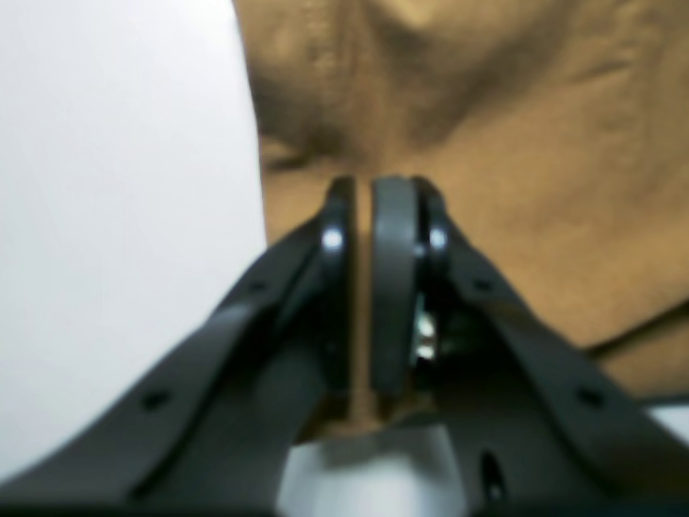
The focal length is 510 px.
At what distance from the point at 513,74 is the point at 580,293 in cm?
6.0

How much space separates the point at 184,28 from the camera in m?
0.133

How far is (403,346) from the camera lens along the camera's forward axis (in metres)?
0.102

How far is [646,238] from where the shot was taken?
0.436 ft

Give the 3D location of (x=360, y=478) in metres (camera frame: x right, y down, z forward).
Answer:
(0.005, 0.059, 0.140)

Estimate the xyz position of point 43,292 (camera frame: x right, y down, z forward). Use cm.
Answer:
(-7.8, 0.9, 13.8)

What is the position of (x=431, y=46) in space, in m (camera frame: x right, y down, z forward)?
(0.022, -0.052, 0.123)

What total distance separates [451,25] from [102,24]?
0.089 m

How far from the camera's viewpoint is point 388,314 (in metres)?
0.099

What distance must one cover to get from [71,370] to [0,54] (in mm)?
83

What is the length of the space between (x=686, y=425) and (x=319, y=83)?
13.8cm

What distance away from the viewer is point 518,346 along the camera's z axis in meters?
0.070

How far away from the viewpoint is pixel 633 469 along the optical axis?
5.0 cm

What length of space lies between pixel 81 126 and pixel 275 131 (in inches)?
2.00

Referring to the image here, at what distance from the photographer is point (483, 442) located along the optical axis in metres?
0.081

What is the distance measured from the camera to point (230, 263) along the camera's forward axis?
137 mm

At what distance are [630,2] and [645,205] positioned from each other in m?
0.054

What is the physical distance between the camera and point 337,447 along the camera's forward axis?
13.9cm
